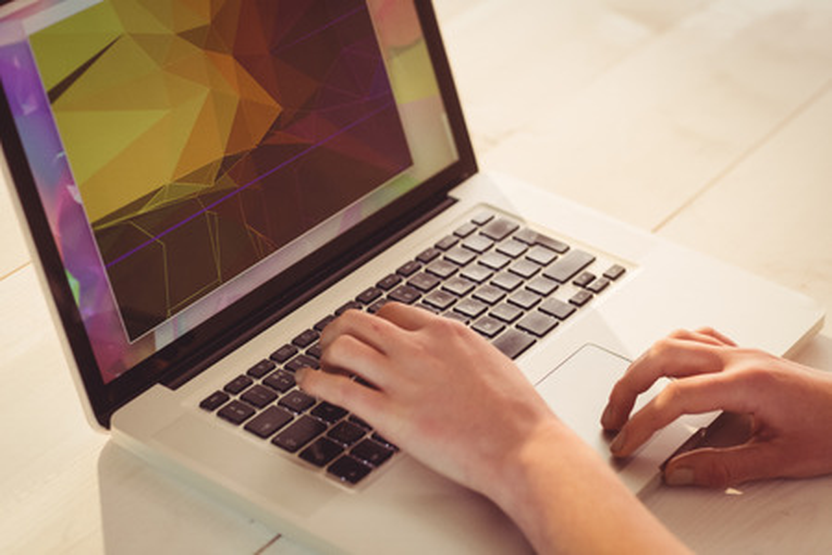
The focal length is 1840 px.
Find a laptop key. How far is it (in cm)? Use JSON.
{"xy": [298, 433], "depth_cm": 97.5}
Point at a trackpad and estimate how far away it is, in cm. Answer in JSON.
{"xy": [590, 400], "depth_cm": 99.6}
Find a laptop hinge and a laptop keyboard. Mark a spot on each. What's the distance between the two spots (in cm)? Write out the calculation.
Laptop hinge: pixel (311, 291), depth ≈ 108.1 cm
Laptop keyboard: pixel (440, 283), depth ≈ 108.4 cm
Difference across the image ≈ 7.6 cm
Depth difference = 108.4 − 108.1 = 0.3 cm
Total distance = √(difference across the image² + depth difference²) = √(7.6² + 0.3²) = 7.6 cm
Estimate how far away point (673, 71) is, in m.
1.347
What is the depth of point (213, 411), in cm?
100.0
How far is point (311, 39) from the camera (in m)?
1.080
